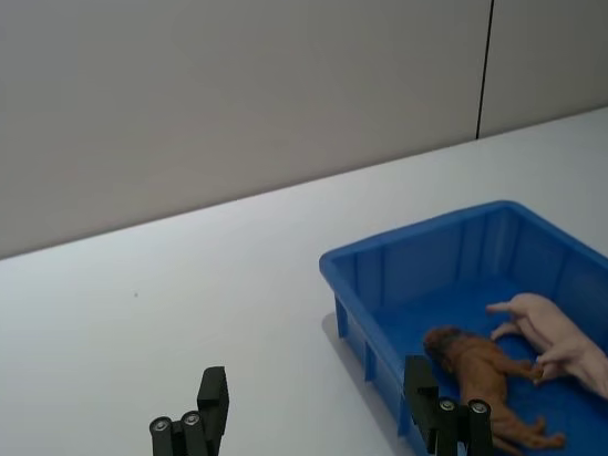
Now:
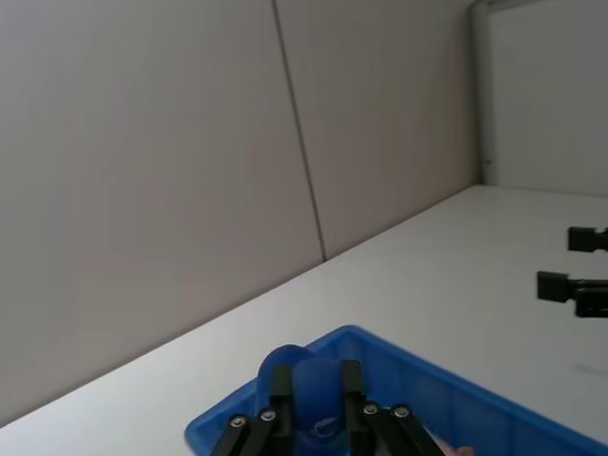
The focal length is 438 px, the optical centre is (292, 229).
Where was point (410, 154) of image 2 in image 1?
out of view
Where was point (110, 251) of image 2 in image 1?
[262, 78]
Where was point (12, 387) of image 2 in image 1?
[161, 191]
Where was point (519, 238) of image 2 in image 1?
out of view
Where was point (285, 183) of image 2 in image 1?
[458, 37]
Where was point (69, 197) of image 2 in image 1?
[232, 10]
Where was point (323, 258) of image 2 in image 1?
[476, 135]
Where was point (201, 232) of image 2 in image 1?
[354, 77]
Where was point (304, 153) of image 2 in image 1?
[491, 3]
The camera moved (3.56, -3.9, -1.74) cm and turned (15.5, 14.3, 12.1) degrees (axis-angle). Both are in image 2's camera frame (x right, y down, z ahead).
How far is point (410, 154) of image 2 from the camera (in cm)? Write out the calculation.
Match in image 1: out of view, so can't triangulate
Depth ~ 80.2 cm
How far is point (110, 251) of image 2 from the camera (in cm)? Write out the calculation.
Match in image 1: (262, 78)
Lens distortion: small
Without the rotation = (262, 78) rotated by (-15.5, -14.3, -12.1) degrees = (133, 218)
Parallax in y = 218 - 251 = -33 px
Pixels from centre = 218 - 229 = -11 px
Depth = (focal length * move down - pixels from centre * move ahead) / parallax = (438 * (-3.9) - (-11) * (-1.74)) / (-33) = (-1708.2 - 19.14) / (-33) = -1727.34 / (-33) = 52.3 cm
